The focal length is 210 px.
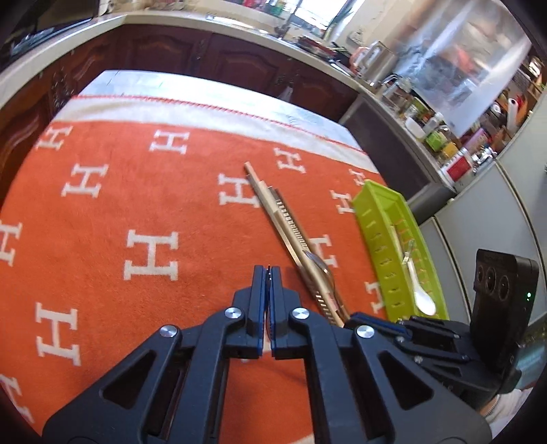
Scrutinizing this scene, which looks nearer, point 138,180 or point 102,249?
point 102,249

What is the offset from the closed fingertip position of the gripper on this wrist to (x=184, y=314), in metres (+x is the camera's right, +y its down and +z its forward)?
(-0.062, 0.041, 0.007)

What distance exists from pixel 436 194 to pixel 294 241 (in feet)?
2.220

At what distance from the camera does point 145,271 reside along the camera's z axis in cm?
14.1

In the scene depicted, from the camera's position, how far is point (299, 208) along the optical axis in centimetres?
25.7

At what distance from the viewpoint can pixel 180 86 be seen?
31.9 cm

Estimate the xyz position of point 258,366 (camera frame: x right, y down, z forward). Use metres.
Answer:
(-0.008, 0.121, 0.135)

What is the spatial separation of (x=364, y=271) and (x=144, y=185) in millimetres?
277

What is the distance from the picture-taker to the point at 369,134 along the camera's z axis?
82.0cm

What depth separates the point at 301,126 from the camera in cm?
41.1

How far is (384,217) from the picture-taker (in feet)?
0.836

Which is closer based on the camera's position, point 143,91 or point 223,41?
point 143,91

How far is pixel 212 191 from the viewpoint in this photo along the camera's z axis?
8.45 inches

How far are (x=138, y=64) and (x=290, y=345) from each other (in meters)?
0.895

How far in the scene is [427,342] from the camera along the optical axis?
0.377ft

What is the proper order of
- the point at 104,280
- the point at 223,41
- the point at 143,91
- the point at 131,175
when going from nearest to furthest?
1. the point at 104,280
2. the point at 131,175
3. the point at 143,91
4. the point at 223,41

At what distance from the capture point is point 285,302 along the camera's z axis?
0.296 ft

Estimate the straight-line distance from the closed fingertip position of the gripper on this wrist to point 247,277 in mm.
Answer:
55

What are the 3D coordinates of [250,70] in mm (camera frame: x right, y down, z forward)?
(-71, -576, 696)

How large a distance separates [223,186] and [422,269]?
0.332 metres

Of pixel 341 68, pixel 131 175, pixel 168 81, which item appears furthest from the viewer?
pixel 341 68

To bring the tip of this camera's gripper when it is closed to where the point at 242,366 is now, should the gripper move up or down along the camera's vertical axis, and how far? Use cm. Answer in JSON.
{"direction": "down", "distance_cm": 8.3}

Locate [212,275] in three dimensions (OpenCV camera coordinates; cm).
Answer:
(-4.6, 5.0, 16.6)

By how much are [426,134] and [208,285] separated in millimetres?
1032

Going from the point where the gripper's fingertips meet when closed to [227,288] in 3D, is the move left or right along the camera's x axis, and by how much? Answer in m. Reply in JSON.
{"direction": "left", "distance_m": 0.033}

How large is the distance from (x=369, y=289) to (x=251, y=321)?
213 millimetres

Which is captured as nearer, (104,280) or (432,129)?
(104,280)
